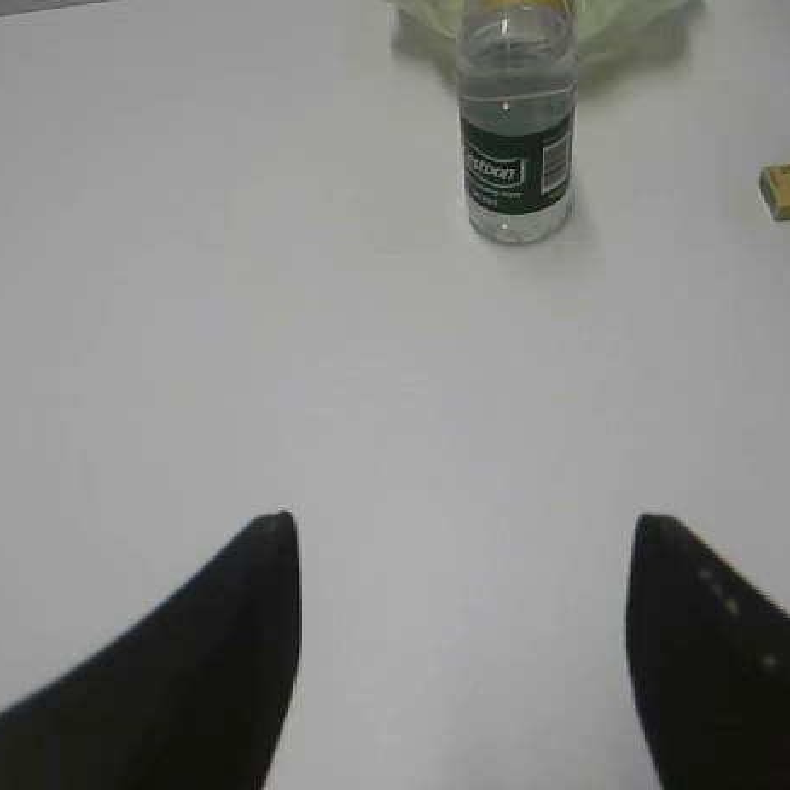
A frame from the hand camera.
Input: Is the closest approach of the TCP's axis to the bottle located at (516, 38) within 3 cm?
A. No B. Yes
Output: A
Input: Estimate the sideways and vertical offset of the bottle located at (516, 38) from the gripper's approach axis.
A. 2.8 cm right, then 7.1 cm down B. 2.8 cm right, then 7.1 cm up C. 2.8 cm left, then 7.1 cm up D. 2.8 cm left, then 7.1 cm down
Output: B
